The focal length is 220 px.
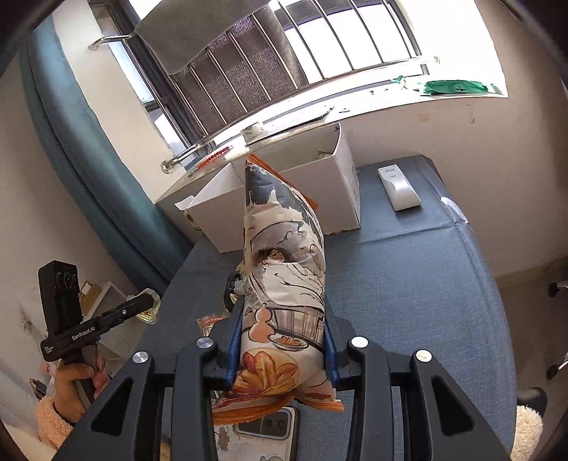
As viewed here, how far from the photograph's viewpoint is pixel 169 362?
2.58 inches

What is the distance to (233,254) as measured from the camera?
42.0 centimetres

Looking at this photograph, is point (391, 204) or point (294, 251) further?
point (391, 204)

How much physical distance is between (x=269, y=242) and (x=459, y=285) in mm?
211

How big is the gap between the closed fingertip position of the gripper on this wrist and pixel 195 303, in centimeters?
28.2

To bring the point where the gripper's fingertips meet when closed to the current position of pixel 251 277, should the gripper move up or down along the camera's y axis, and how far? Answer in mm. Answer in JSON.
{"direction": "up", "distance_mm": 21}

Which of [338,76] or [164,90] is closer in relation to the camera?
[338,76]

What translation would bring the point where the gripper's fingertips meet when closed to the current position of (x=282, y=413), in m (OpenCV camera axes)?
(0.001, 0.117, 0.028)

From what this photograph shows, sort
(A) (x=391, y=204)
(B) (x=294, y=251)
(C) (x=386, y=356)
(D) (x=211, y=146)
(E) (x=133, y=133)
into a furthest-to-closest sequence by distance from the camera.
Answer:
(D) (x=211, y=146), (E) (x=133, y=133), (A) (x=391, y=204), (B) (x=294, y=251), (C) (x=386, y=356)

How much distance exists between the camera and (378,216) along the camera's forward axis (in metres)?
0.310

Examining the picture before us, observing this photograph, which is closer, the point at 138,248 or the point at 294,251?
the point at 294,251

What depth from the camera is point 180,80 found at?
762 millimetres

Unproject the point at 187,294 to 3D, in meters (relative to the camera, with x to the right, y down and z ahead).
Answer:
(-0.179, 0.095, 0.391)

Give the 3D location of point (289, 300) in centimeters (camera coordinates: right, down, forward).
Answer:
(0.4, 2.2, 8.8)

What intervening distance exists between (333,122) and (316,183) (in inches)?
9.37

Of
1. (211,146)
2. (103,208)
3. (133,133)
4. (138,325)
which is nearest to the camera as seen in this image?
(103,208)

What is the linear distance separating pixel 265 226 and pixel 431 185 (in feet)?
1.117

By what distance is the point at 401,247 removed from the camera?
0.816ft

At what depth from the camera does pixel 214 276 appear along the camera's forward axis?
39.4cm

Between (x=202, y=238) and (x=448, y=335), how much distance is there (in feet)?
1.820

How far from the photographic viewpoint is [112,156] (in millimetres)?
550

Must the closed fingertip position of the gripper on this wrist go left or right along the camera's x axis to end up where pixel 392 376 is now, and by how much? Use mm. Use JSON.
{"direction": "right", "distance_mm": 39}

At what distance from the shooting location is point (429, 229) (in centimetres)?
24.2

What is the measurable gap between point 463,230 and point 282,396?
0.285 metres

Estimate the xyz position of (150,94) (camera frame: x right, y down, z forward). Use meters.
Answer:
(-0.672, -0.783, 0.782)

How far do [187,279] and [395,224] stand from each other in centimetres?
40.1

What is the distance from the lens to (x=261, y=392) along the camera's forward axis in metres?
0.069
